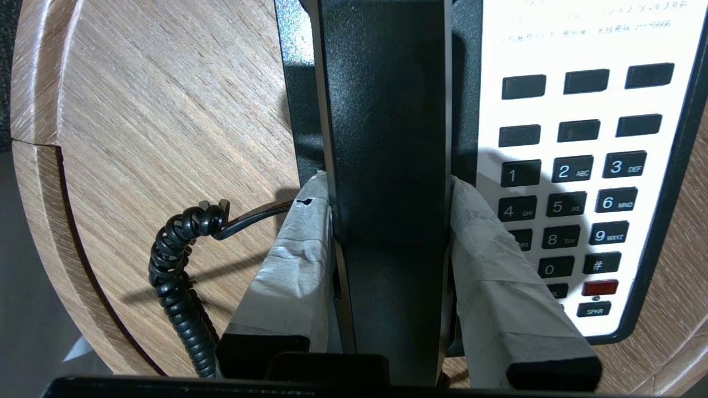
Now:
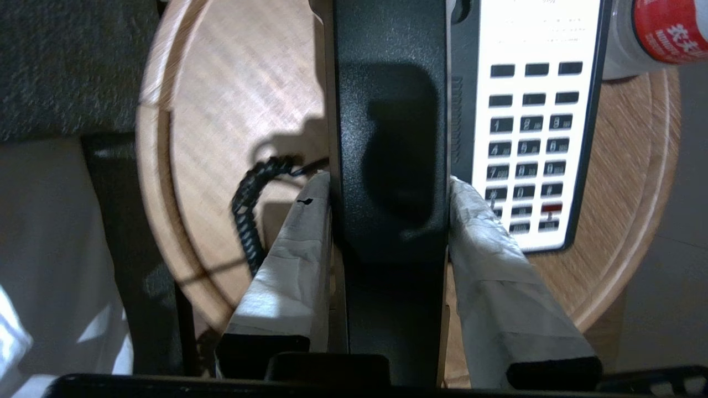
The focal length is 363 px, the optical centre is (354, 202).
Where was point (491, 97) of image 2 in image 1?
[503, 131]
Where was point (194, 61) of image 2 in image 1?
[79, 77]
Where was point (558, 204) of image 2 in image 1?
[612, 283]
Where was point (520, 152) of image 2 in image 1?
[551, 211]
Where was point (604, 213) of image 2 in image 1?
[682, 279]
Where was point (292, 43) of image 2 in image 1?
[208, 48]
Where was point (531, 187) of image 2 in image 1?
[567, 259]
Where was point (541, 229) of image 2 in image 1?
[581, 315]
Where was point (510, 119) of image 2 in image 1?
[535, 164]
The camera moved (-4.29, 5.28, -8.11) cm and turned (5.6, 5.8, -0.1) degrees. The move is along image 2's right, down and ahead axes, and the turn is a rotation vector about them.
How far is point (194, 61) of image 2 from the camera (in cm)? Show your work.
In image 1: (79, 77)
Lens distortion: small
With the camera's turn undone = (79, 77) rotated by (-5.6, -5.8, 0.1) degrees = (26, 106)
Shift in x = 26 - 194 = -168 px
Pixels from centre = 26 - 354 = -328 px
Depth = (focal length * move right - pixels from centre * move ahead) / shift = (363 * (-4.29) - (-328) * (-8.11)) / (-168) = (-1557.27 - 2660.08) / (-168) = -4217.35 / (-168) = 25.1 cm
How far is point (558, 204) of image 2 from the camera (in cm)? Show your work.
In image 1: (612, 283)
Lens distortion: small
With the camera's turn undone = (612, 283) rotated by (-5.6, -5.8, 0.1) degrees = (566, 315)
Shift in y = 315 - 204 = 111 px
Pixels from centre = 315 - 202 = 113 px
Depth = (focal length * move down - pixels from centre * move ahead) / shift = (363 * 5.28 - 113 * (-8.11)) / 111 = (1916.64 - (-916.43)) / 111 = 2833.07 / 111 = 25.5 cm
